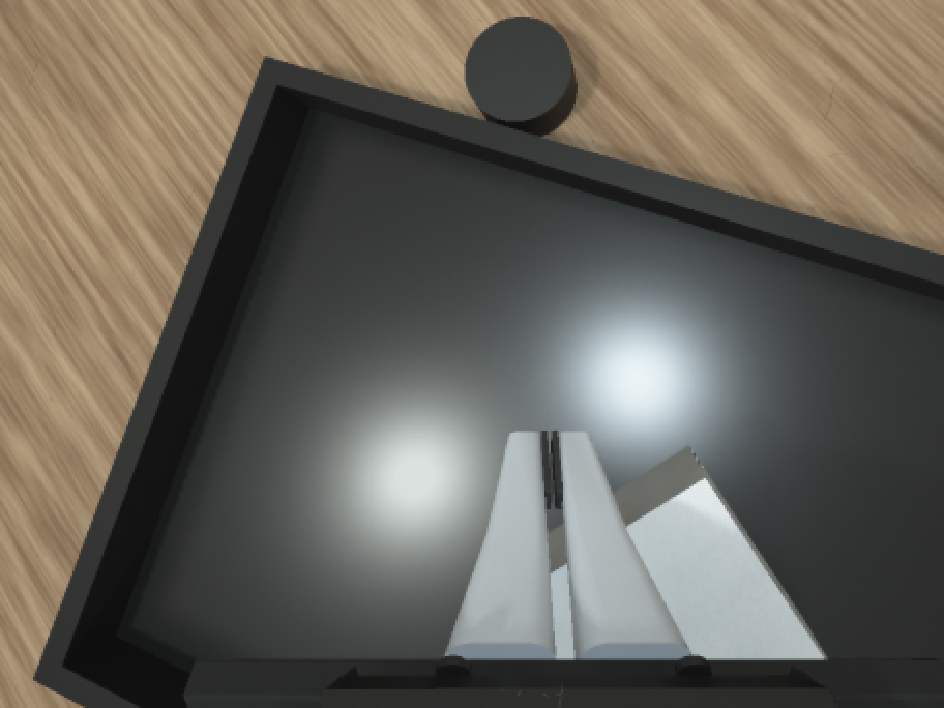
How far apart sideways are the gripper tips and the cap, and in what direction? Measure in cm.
left: 0.4
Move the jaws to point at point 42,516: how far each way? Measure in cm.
left: 15.6; down: 7.6
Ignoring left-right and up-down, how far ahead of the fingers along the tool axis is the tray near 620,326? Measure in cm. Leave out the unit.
5.1
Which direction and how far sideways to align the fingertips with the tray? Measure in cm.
right: 2.3
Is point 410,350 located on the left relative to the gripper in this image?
yes
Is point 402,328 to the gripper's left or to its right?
left
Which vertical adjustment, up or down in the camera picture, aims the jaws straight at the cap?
up
